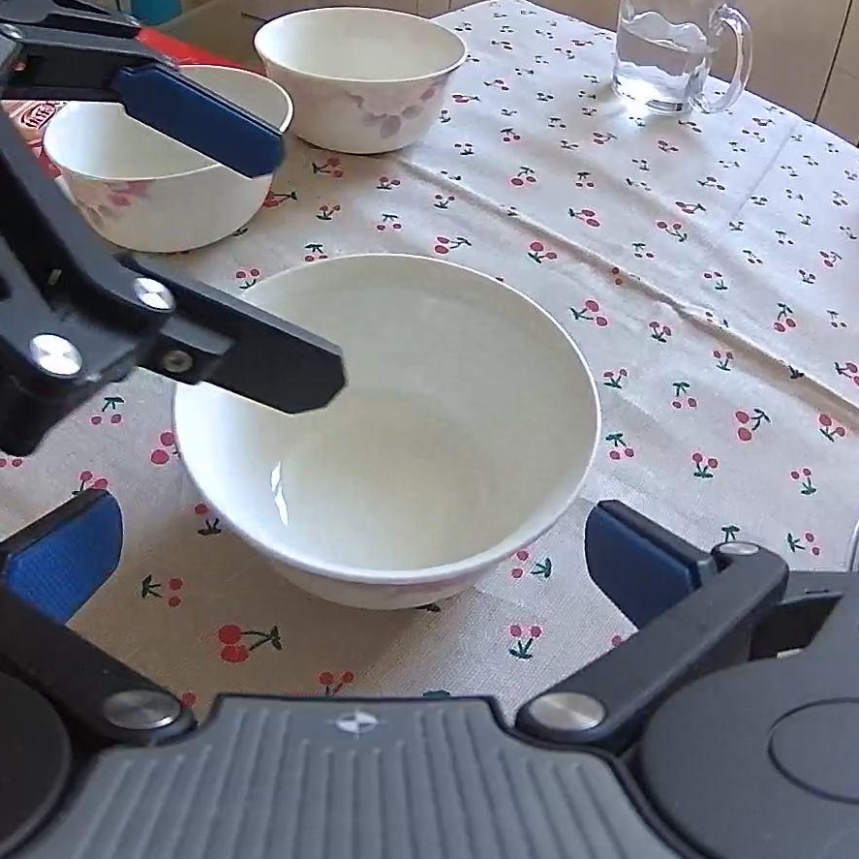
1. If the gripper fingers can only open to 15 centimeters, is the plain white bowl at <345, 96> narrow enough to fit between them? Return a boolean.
true
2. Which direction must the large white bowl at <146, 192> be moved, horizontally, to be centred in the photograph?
right
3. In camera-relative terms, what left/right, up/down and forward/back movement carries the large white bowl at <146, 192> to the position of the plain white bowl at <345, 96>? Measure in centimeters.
7.5 right, 5.6 up, 5.9 forward
